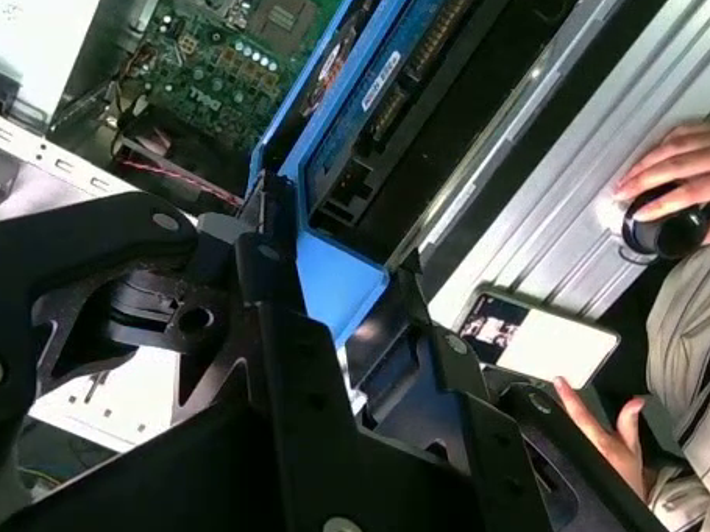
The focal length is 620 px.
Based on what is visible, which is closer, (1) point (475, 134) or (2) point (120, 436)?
(1) point (475, 134)

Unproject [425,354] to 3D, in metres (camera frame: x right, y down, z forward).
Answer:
(0.013, 0.017, 0.122)

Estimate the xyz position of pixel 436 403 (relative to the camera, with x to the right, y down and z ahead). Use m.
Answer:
(0.014, 0.024, 0.109)

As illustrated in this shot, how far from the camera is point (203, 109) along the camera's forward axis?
1.624 feet

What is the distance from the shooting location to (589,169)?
1.866 feet

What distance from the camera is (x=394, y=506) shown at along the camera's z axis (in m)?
0.079

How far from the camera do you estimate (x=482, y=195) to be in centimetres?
38.0

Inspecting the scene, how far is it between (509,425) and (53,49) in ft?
1.094

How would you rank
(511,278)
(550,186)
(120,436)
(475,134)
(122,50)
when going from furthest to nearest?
(120,436), (511,278), (550,186), (122,50), (475,134)

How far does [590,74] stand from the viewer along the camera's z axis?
0.356 meters

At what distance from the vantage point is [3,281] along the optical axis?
2.93 inches

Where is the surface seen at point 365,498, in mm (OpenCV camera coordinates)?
(1, 27, 71)

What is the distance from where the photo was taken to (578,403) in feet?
2.063

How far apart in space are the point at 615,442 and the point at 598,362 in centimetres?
8.0

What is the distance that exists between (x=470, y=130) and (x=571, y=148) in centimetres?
45.9

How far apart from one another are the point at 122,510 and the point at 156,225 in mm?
56

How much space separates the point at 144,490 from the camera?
64 millimetres

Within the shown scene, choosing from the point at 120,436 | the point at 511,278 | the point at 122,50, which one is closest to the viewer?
the point at 122,50

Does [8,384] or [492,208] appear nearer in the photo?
[8,384]

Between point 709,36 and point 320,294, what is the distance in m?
0.524

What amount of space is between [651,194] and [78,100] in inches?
18.39

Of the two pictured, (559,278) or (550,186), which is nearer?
(550,186)

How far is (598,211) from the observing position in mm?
588
